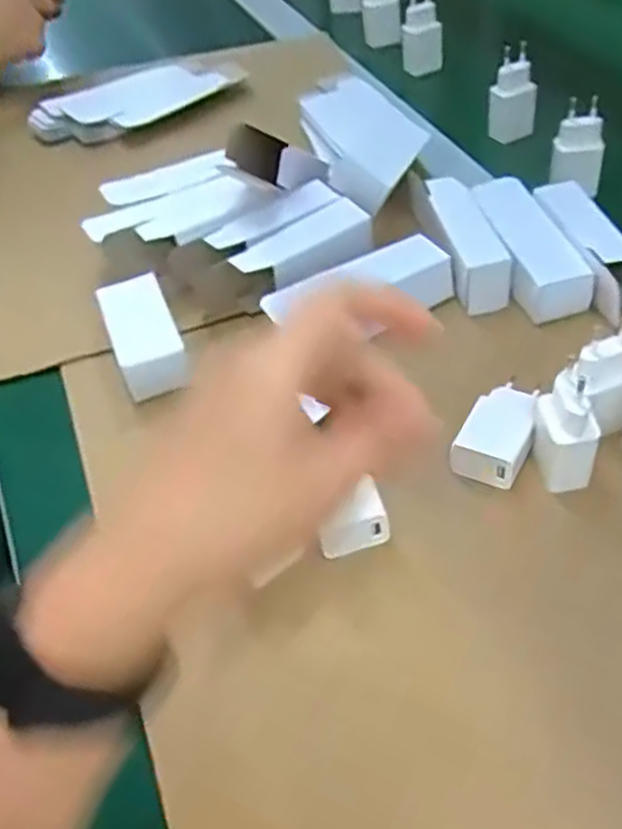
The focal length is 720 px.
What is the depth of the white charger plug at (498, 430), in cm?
44.2
